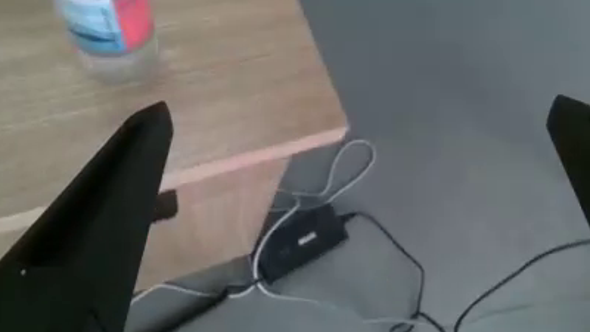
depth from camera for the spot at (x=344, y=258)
approximately 45.2 in
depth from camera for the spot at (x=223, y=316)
approximately 41.2 in
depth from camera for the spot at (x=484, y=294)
approximately 47.5 in
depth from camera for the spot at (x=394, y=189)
approximately 49.0 in
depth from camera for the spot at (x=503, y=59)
approximately 57.2 in
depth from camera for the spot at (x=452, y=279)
approximately 47.0 in
